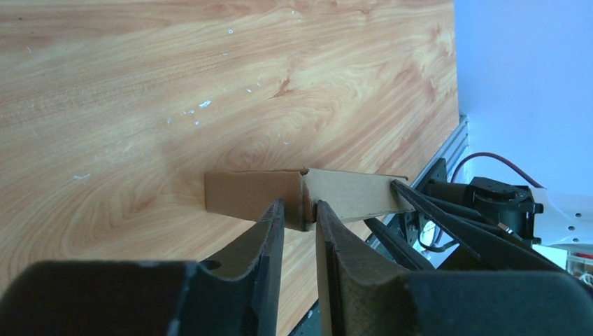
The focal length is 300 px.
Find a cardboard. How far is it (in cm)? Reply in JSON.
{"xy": [241, 192], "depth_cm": 17.0}
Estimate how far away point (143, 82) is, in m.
0.163
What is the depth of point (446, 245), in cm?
55.1
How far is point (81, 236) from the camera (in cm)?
14.6
